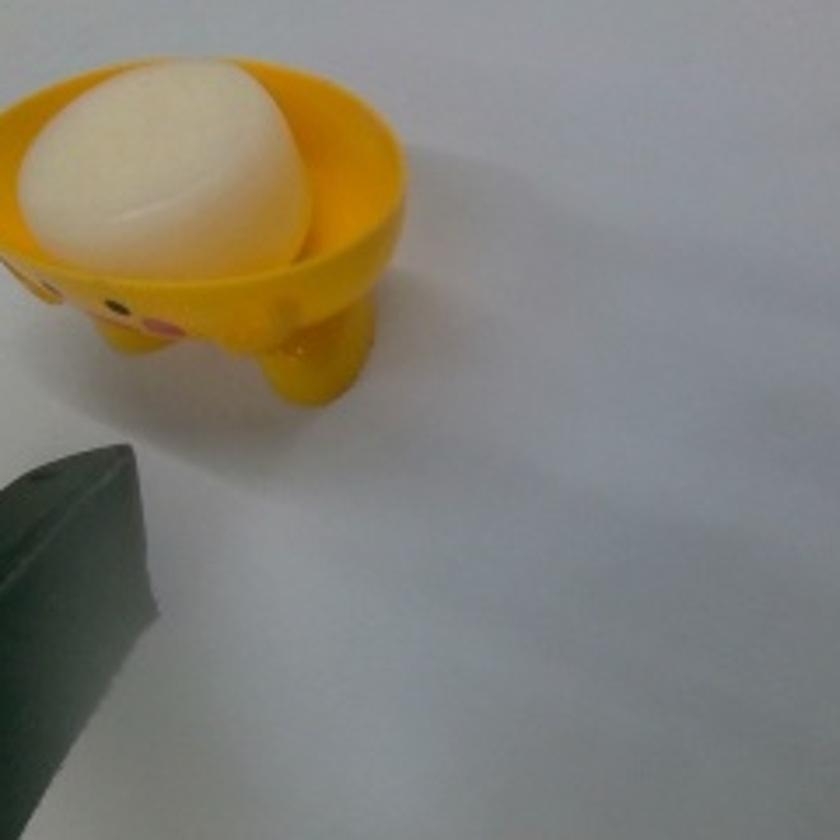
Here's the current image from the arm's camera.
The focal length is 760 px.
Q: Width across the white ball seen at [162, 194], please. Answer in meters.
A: Maybe 0.067 m.
